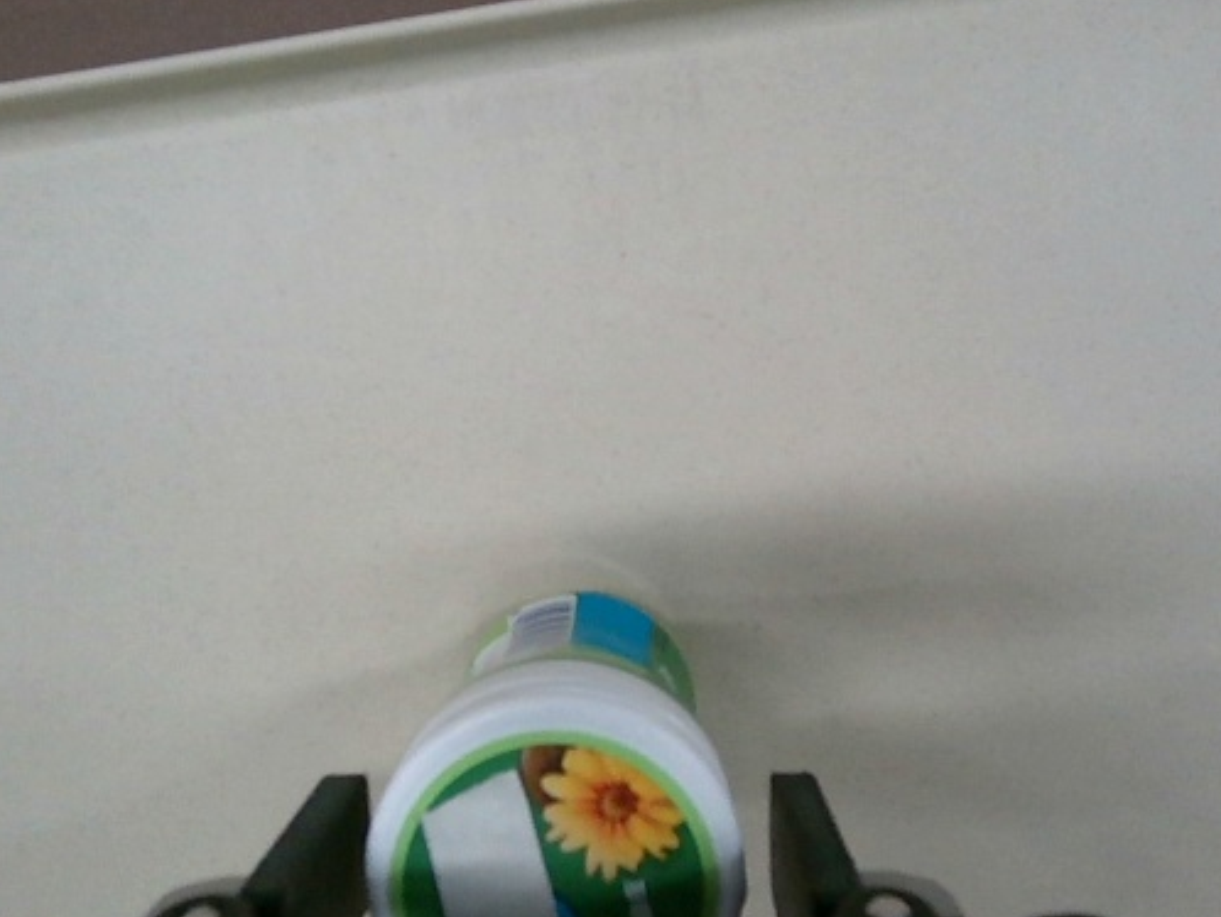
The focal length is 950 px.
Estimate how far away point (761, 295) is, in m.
0.211
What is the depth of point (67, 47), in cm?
20.6
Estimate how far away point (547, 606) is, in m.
0.206
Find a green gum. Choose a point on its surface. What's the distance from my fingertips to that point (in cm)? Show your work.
Where the fingertips would meet: pixel (572, 801), depth: about 15.5 cm
Green gum: pixel (565, 869), depth: about 13.4 cm
Ahead = object depth - fingertip depth = 13.4 - 15.5 = -2.1 cm
Right of the fingertips: about 0.0 cm
Down from the fingertips: about 0.2 cm
Straight-line distance = sqrt(ahead^2 + right^2 + down^2) = sqrt((-2.1)^2 + 0.0^2 + 0.2^2) = 2.1 cm
